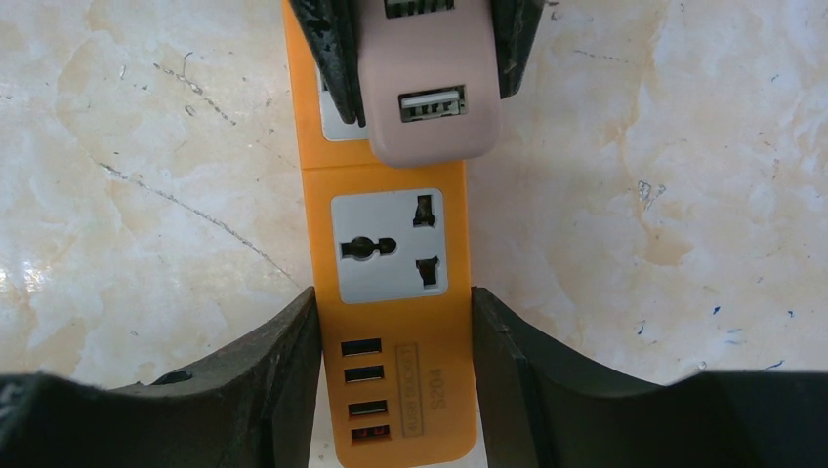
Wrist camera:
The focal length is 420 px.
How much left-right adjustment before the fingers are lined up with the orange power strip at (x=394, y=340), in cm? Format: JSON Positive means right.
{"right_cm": -0.2}
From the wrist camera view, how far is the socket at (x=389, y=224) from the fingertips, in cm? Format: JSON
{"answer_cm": 3.4}
